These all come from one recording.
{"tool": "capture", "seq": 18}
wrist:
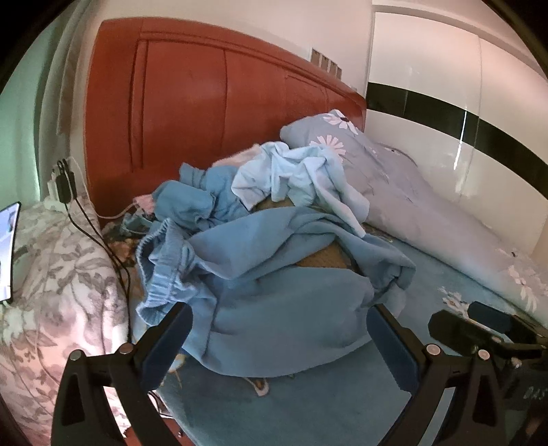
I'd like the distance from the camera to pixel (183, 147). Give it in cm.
50.9 cm

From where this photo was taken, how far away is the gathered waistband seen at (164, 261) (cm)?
19.8 cm

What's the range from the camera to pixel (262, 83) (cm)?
59.6 cm

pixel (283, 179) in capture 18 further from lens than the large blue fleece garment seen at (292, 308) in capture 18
Yes

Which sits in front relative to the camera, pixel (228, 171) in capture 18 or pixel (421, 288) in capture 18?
Pixel (228, 171) in capture 18

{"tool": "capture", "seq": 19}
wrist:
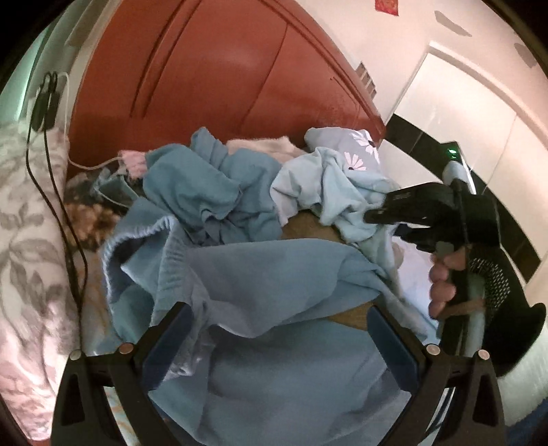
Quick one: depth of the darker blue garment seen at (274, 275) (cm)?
18.5 cm

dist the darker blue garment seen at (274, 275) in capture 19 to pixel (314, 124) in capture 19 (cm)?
68.2 cm

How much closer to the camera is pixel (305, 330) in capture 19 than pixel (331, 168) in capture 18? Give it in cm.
8.7 cm

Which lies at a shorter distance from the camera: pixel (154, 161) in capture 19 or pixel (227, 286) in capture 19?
Pixel (227, 286) in capture 19

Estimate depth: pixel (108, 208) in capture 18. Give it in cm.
41.2 cm

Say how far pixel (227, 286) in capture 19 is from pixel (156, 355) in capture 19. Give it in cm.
10.6 cm

